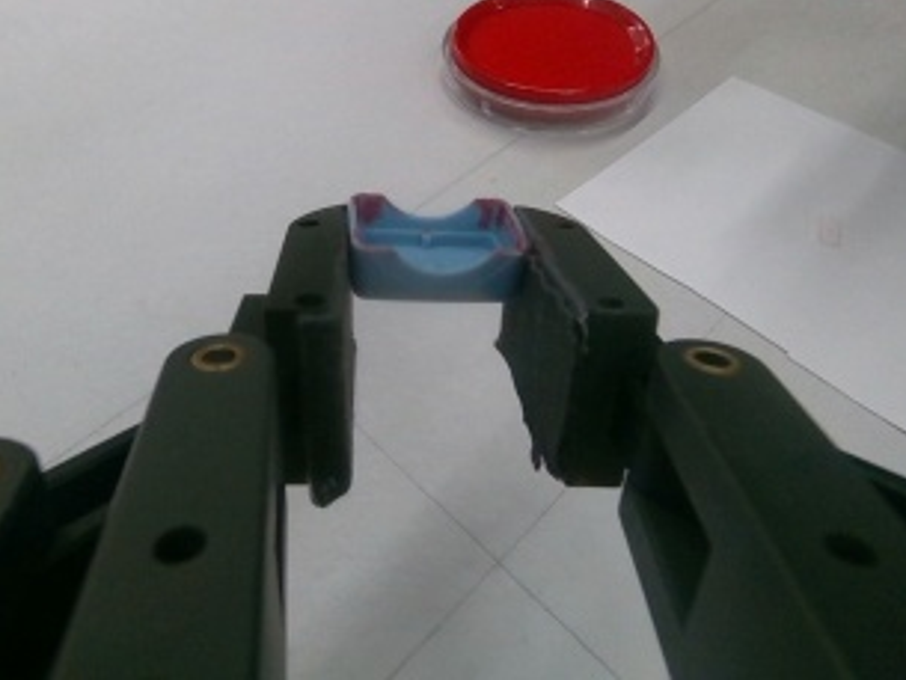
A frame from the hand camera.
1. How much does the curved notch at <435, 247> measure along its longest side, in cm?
2
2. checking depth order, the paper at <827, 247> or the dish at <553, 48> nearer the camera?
paper
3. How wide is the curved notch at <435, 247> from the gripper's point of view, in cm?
1
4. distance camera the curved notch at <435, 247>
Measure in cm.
8
